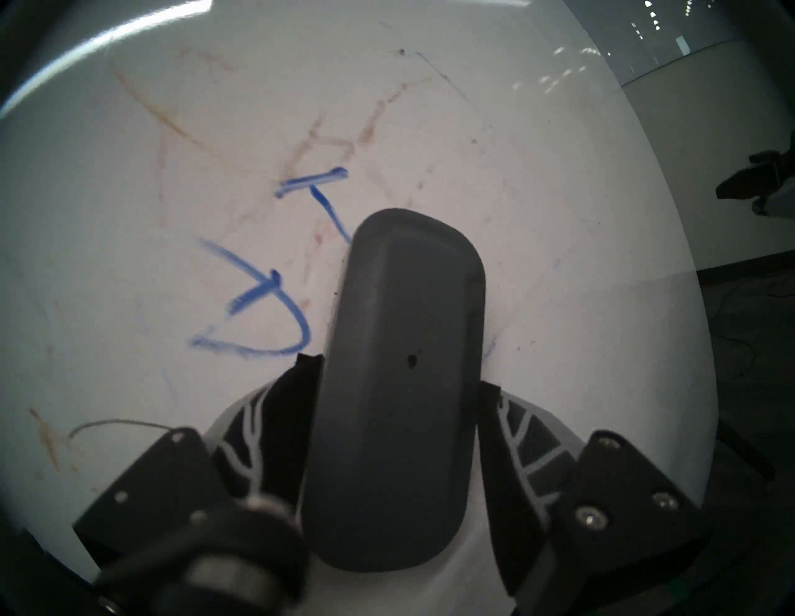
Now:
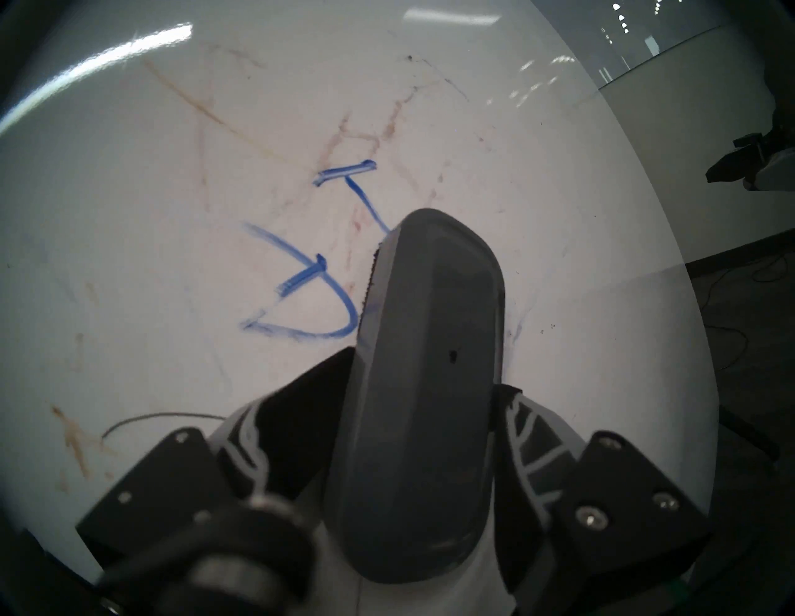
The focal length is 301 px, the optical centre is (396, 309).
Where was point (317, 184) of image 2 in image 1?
[279, 196]
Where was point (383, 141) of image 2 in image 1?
[359, 146]
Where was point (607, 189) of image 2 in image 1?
[618, 194]
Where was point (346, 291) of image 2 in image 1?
[300, 307]
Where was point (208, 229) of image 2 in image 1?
[163, 245]
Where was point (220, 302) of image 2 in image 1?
[170, 318]
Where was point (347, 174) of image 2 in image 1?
[313, 184]
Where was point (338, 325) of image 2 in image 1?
[289, 342]
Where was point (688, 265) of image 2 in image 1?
[700, 272]
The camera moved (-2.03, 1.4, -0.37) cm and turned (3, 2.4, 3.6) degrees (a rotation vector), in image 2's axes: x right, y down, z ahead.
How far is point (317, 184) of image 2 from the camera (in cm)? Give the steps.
Same point in image 1: (279, 196)
Lens distortion: small
Corrected for the turn = (279, 196) rotated by (-3, -2.4, -3.6) degrees = (260, 220)
Parallax in x = 260 − 317 = -57 px
Pixels from centre = 260 − 396 = -136 px
Depth = (focal length × move right − pixels from centre × move ahead) / parallax = (301 × (-2.03) − (-136) × (-0.37)) / (-57) = (-611.03 − 50.32) / (-57) = -661.35 / (-57) = 11.6 cm
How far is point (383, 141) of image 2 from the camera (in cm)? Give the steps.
Same point in image 1: (359, 146)
Lens distortion: small
Corrected for the turn = (359, 146) rotated by (-3, -2.4, -3.6) degrees = (338, 168)
Parallax in x = 338 − 383 = -45 px
Pixels from centre = 338 − 396 = -58 px
Depth = (focal length × move right − pixels from centre × move ahead) / parallax = (301 × (-2.03) − (-58) × (-0.37)) / (-45) = (-611.03 − 21.46) / (-45) = -632.49 / (-45) = 14.1 cm
